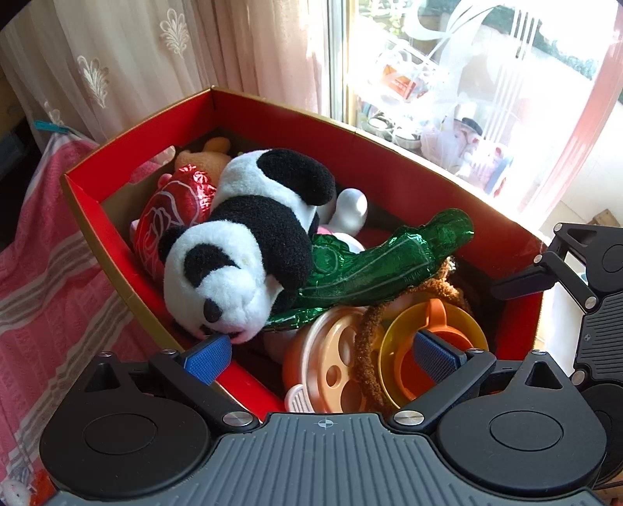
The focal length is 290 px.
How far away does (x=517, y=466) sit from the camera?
0.121 feet

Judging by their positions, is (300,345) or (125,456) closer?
(125,456)

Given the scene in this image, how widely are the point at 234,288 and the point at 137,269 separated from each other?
140 millimetres

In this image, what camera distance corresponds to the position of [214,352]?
11.6cm

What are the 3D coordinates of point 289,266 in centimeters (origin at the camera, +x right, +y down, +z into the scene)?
(-2.0, 0.1, 17.0)

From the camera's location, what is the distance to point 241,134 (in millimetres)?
385

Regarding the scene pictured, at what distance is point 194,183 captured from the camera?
0.725ft

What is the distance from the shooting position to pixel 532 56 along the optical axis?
33.9 centimetres

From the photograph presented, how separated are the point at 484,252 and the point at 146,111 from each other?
0.546m

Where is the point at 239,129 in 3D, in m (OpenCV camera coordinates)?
(-0.124, -0.197, 0.382)

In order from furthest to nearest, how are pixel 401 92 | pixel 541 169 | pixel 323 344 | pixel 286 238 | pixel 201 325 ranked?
pixel 401 92 → pixel 541 169 → pixel 323 344 → pixel 286 238 → pixel 201 325

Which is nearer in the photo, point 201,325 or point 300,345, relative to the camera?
point 201,325

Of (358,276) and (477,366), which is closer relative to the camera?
(477,366)

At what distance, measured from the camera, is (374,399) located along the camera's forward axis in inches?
7.66

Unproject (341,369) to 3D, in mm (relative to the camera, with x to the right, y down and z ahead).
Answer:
(12, 74, 196)

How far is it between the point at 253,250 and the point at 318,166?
91 mm

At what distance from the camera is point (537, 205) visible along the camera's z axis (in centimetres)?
53.1

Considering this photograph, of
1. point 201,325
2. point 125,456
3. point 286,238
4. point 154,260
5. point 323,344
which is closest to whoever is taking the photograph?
point 125,456

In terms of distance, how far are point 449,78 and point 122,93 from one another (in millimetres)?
669

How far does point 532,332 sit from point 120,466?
234 mm

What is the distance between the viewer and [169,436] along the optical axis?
49 millimetres

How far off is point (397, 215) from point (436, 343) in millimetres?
214

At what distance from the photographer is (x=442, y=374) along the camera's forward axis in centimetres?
10.3
